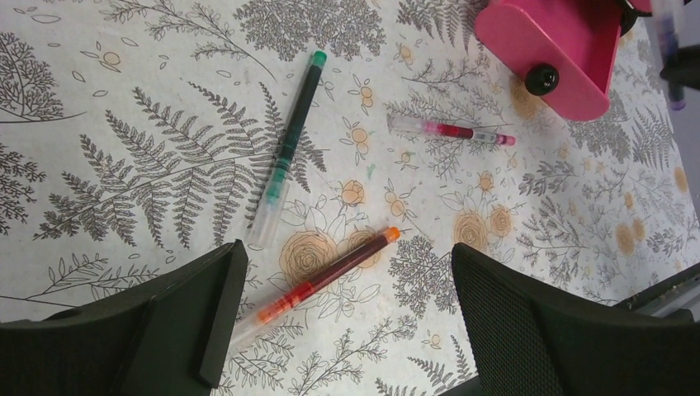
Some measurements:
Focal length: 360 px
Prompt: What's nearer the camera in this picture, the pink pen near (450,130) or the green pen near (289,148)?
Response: The green pen

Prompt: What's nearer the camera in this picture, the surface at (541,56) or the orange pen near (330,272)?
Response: The orange pen near (330,272)

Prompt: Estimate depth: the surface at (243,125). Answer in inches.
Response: ~8.7 in

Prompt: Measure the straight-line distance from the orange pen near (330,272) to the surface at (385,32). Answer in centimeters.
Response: ~20.0 cm

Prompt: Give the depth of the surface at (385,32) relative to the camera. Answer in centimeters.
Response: ~29.1 cm

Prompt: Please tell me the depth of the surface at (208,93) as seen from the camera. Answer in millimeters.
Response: ~213 mm

